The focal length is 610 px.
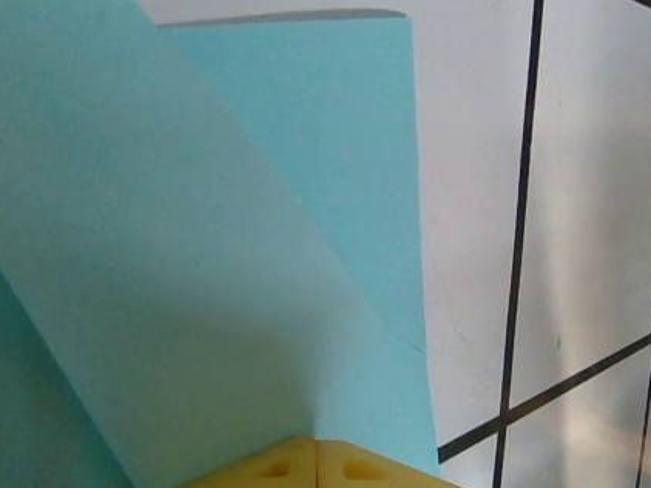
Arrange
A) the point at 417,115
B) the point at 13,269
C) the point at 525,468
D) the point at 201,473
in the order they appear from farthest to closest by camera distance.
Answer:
1. the point at 525,468
2. the point at 417,115
3. the point at 201,473
4. the point at 13,269

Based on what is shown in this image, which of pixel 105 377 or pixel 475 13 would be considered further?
pixel 475 13

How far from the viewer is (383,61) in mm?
94

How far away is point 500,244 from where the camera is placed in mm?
127

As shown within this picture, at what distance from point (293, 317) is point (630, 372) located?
0.149 metres

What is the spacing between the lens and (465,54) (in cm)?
10.9

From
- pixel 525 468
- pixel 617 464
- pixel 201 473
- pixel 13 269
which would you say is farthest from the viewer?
pixel 617 464

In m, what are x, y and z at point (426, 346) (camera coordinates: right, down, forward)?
(0.019, 0.019, 0.114)

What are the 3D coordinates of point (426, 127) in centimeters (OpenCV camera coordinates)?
(1.7, -2.0, 10.4)

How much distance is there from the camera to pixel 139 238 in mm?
70

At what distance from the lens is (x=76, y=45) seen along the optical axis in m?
0.062

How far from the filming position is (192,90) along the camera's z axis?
0.237 feet

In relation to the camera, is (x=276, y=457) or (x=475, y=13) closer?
(x=276, y=457)

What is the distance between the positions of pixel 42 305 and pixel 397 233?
2.30 inches

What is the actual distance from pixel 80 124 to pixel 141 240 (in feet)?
0.048

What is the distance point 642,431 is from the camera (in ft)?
0.699

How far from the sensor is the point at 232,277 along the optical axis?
80mm

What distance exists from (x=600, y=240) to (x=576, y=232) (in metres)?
0.016

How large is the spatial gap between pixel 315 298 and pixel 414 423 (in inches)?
1.53

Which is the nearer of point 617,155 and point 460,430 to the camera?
point 460,430

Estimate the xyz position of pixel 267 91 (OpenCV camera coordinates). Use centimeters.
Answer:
(-0.8, -2.0, 8.0)

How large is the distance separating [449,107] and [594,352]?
9.9cm

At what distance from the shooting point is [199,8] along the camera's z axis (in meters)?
0.071
